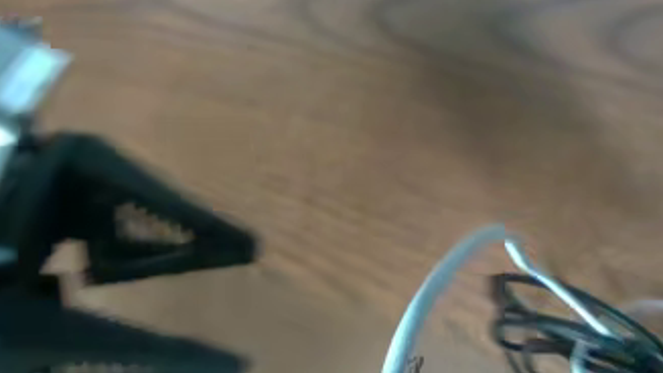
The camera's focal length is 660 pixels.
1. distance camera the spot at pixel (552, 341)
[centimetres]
About 42.6 centimetres.
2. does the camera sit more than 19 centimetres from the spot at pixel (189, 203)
Yep.
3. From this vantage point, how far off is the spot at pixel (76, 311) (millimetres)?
About 206 millimetres.
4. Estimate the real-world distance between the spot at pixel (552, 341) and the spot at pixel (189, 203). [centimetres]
About 27.9 centimetres.
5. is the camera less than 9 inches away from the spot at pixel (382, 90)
Nope.
